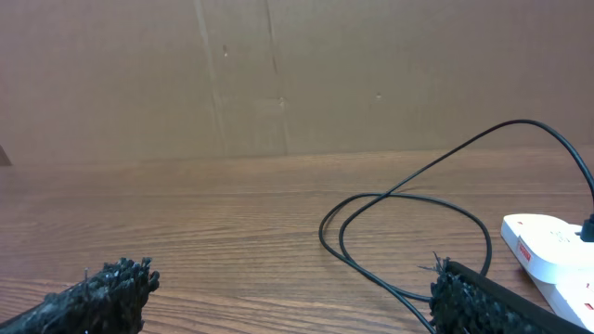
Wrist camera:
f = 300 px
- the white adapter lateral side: right
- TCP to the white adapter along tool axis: 128 millimetres
